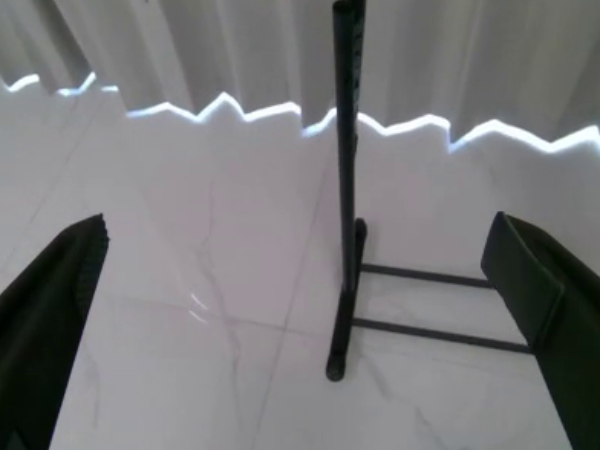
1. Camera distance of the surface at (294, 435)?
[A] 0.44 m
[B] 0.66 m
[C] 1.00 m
[C]
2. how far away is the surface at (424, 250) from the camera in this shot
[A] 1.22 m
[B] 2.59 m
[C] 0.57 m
[A]
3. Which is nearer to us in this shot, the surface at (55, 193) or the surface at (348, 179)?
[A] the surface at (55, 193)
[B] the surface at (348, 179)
[B]
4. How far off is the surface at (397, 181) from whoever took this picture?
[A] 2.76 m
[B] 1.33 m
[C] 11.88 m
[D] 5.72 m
[B]
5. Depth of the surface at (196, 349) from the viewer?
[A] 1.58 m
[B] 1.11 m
[B]
